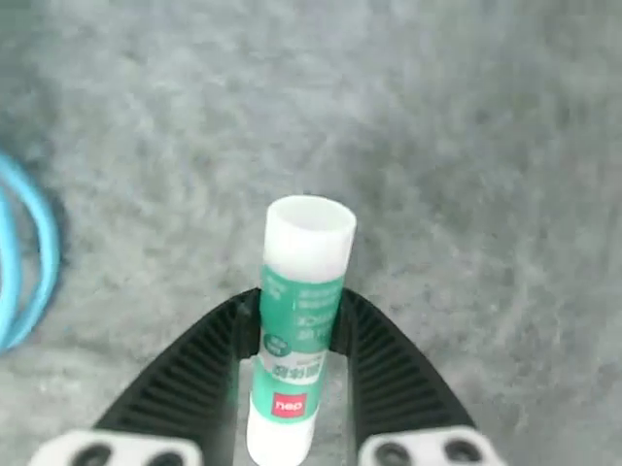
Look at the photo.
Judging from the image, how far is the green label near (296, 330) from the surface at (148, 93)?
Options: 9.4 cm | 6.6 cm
9.4 cm
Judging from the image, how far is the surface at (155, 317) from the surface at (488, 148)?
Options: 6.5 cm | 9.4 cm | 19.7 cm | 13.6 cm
13.6 cm
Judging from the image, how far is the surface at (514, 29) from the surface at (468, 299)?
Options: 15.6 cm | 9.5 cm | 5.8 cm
9.5 cm
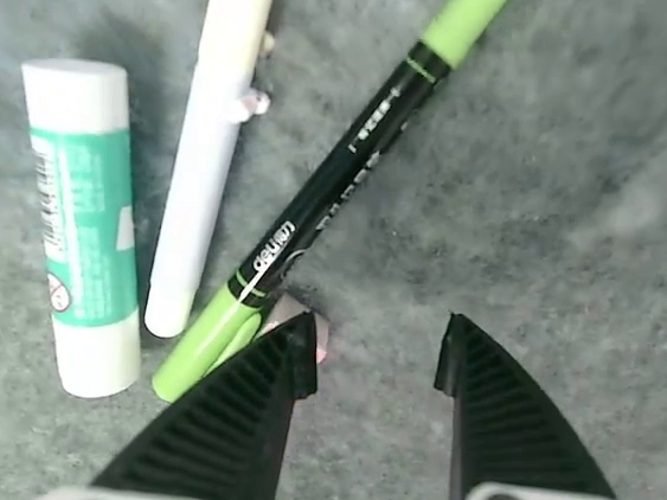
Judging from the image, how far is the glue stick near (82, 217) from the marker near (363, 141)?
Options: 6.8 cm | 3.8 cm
6.8 cm
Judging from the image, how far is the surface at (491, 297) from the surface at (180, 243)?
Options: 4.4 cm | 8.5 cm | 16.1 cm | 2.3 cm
8.5 cm
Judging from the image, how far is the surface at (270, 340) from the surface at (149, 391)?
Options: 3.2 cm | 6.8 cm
6.8 cm
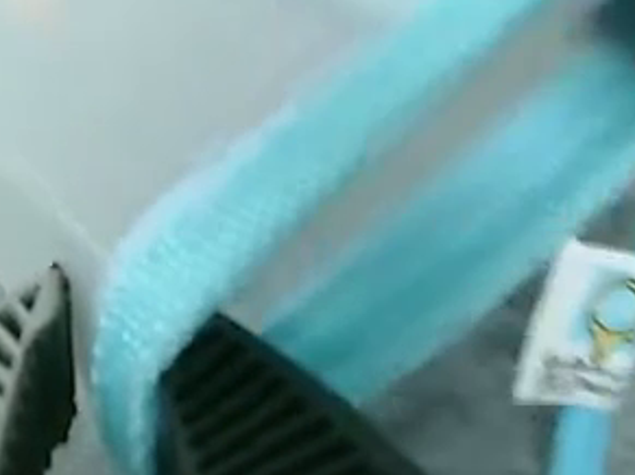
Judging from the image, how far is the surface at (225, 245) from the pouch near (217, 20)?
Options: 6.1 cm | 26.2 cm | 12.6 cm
12.6 cm
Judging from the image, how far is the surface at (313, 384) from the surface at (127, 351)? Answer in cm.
2.0 cm
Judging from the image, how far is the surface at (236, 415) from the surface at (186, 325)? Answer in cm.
1.2 cm
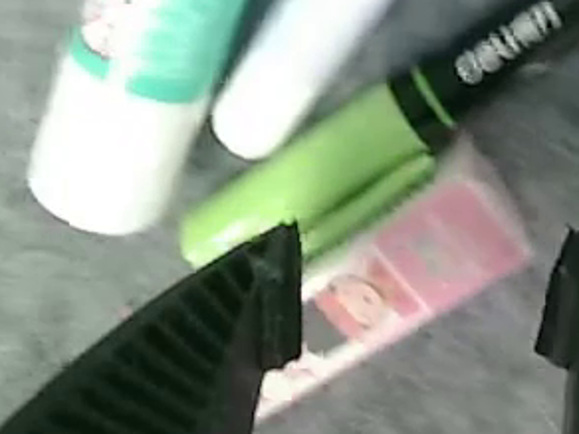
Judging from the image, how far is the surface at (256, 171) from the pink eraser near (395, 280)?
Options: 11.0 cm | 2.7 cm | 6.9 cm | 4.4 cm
2.7 cm
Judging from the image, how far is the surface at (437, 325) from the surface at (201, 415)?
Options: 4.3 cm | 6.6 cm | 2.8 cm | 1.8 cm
6.6 cm
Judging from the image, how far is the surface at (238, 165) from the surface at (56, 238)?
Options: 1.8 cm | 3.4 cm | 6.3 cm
3.4 cm
